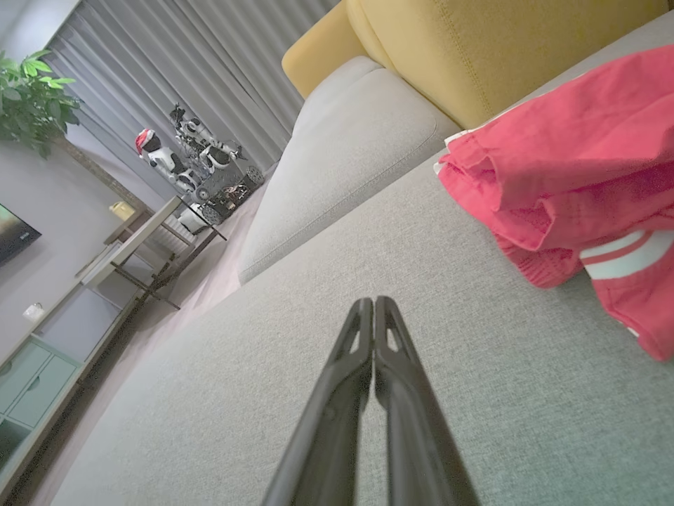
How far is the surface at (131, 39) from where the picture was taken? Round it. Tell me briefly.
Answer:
About 3.4 m from the camera.
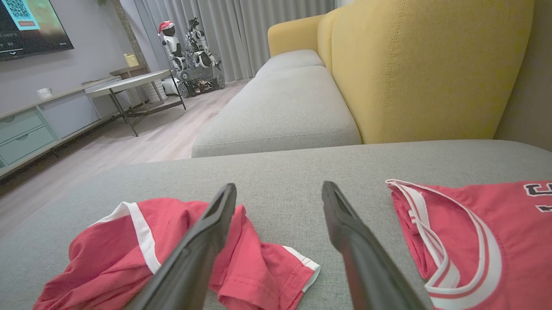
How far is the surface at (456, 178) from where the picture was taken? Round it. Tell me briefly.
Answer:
About 0.3 m from the camera.
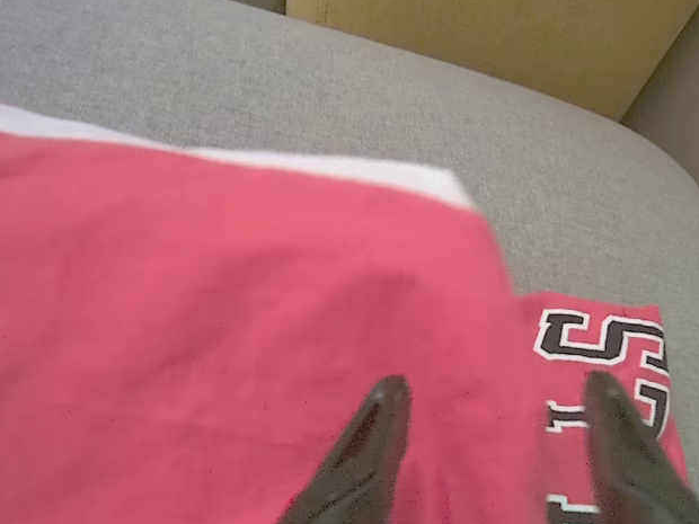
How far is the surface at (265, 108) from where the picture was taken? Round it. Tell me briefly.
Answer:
About 0.3 m from the camera.
